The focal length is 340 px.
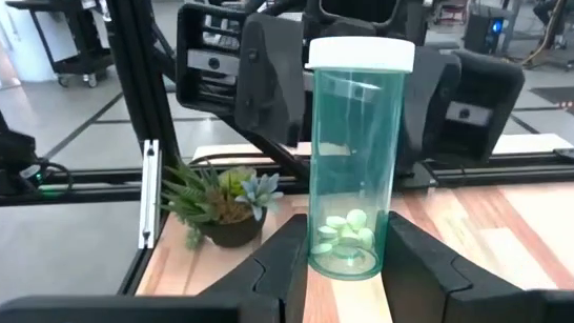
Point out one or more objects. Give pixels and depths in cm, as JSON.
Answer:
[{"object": "white cap", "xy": [361, 54], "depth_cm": 8.3}]

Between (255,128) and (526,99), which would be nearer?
(255,128)

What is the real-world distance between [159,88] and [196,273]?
0.244m

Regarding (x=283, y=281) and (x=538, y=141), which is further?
(x=538, y=141)

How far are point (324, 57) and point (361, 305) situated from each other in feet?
1.143

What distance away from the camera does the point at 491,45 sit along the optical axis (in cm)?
419.7

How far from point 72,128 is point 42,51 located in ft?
4.560

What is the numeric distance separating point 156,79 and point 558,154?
691 mm

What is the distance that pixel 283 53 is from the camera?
0.158 meters

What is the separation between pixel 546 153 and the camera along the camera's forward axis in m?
0.597

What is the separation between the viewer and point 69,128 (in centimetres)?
285.2

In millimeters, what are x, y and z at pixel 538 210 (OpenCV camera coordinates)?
(386, 76, 491)

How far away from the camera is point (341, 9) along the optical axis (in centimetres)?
18.8

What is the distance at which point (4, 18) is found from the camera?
3.439 meters

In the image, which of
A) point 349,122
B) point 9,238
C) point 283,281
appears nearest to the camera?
point 283,281

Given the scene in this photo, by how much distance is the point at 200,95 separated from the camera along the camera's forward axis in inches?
8.05

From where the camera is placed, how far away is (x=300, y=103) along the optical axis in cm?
12.7

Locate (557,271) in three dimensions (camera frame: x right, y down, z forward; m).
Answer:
(0.335, 0.137, 0.393)
